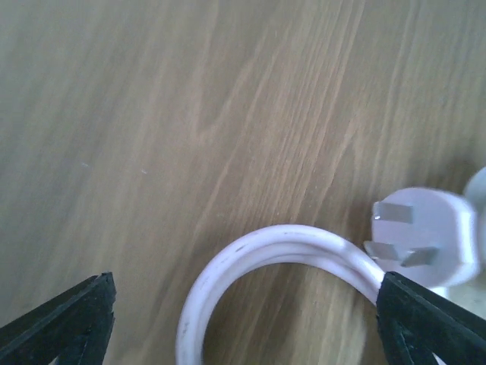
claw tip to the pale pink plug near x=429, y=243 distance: 0.06 m.
